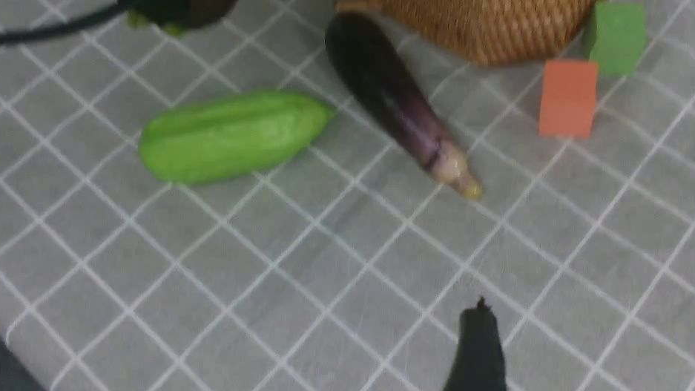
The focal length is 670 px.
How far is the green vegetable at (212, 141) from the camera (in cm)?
43.3
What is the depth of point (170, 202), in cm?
45.9
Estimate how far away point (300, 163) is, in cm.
47.0
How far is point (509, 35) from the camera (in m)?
0.48
